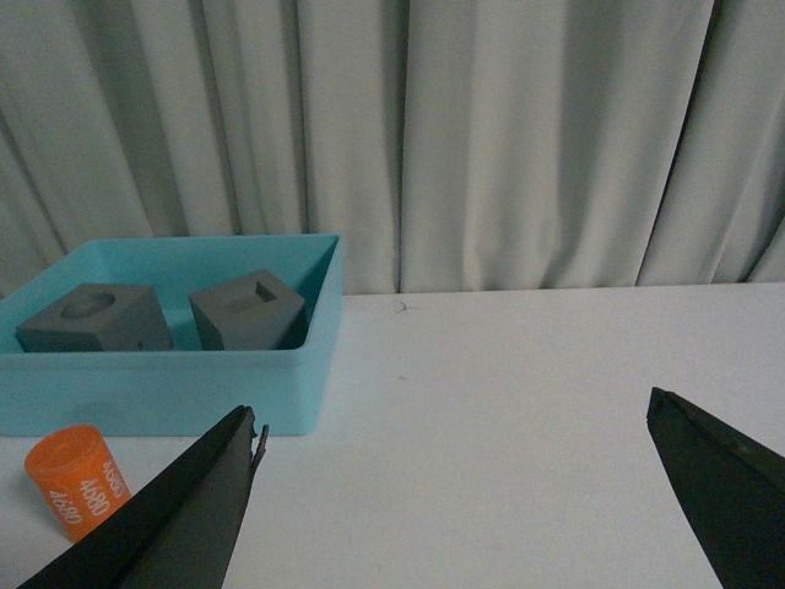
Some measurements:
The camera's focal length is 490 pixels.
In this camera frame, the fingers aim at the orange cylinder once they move down.
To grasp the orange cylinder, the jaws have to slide left.
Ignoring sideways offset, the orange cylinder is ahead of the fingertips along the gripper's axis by 14.8 centimetres.
